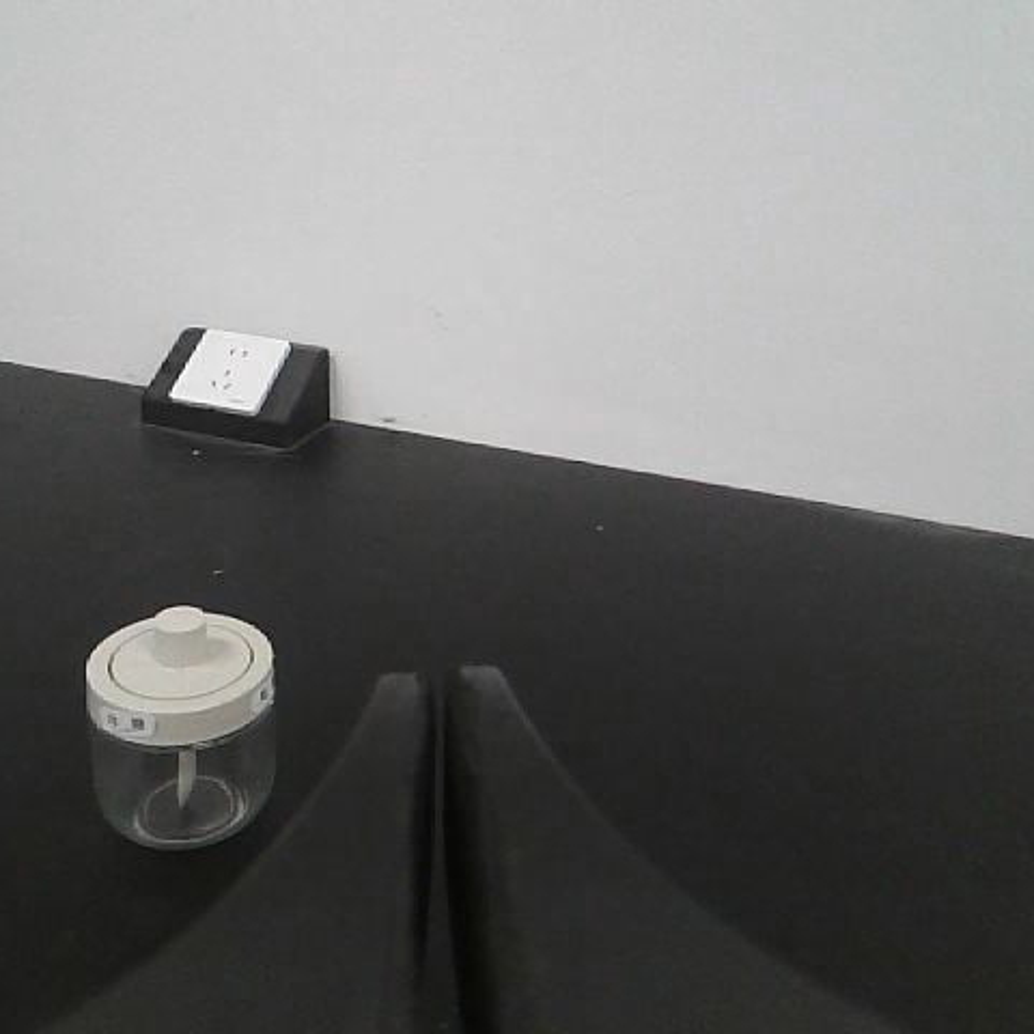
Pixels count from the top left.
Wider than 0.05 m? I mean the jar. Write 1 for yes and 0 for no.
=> 1
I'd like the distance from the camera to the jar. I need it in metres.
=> About 0.454 m.
